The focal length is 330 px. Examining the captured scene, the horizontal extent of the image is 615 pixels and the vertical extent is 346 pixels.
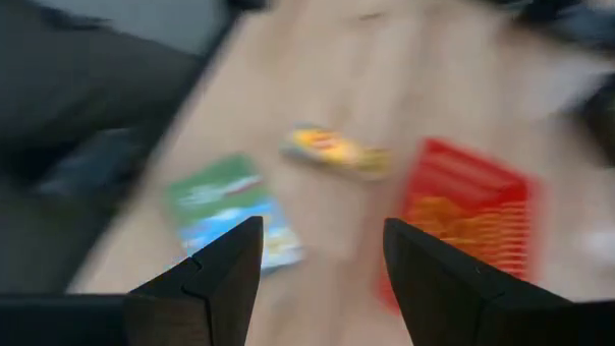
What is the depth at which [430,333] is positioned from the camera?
78 mm

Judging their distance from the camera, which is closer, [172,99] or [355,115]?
[172,99]

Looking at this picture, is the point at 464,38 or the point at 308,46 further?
the point at 464,38

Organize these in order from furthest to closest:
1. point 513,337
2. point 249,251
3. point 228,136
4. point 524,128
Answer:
1. point 524,128
2. point 228,136
3. point 249,251
4. point 513,337

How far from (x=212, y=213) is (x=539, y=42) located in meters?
0.498

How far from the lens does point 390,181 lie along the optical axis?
33.8cm

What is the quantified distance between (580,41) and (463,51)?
19.7 cm

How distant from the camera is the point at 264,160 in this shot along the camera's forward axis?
319 mm

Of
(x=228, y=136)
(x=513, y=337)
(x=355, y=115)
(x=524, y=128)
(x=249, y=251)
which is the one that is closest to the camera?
(x=513, y=337)

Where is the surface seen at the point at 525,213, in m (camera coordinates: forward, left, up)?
(0.292, -0.190, -0.035)

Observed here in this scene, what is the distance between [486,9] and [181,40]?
416 mm

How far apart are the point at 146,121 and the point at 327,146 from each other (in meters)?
0.169

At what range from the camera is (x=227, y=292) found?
0.068 m

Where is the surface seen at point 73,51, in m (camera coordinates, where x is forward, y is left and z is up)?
(0.324, 0.236, 0.123)

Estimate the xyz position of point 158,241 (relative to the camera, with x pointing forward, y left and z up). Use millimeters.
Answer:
(272, 125, -58)

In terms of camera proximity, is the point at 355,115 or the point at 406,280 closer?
the point at 406,280

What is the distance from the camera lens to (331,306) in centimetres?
28.2

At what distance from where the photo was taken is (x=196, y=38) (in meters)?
0.356

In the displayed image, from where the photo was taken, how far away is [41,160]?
279 millimetres

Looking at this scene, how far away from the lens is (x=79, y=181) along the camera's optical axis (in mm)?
227

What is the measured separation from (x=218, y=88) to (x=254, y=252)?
0.283 m

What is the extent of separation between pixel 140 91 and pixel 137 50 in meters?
0.052

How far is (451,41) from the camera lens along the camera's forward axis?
43.4 cm
